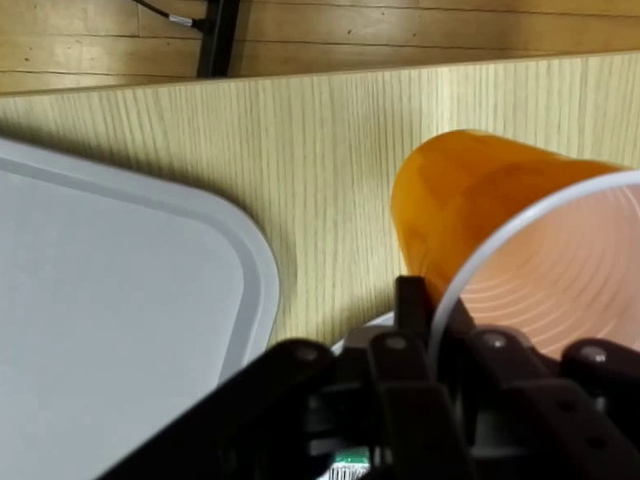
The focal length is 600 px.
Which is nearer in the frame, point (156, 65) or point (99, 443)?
point (99, 443)

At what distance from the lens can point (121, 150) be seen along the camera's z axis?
313 mm

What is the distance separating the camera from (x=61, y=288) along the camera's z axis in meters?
0.328

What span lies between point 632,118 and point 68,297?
1.060 ft

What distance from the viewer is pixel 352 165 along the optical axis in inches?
12.88

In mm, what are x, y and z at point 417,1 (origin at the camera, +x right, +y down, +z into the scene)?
(158, -389, 997)

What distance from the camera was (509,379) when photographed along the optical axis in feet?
0.361

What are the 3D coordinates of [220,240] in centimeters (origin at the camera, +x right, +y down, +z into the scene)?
(-5.5, 0.0, 32.9)

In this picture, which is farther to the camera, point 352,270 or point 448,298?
point 352,270

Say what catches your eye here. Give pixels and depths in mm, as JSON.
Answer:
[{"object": "black box", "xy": [220, 29], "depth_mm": 936}]

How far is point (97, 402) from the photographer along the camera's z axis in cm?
35.1

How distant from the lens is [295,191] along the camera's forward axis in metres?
0.328

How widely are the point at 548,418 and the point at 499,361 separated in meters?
0.025

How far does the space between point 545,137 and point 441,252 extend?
8.06 inches

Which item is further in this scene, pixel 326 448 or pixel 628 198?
pixel 628 198

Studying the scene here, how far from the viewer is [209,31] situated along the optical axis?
94.0 cm

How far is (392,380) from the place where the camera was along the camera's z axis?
109 mm

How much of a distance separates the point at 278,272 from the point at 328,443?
21.5cm
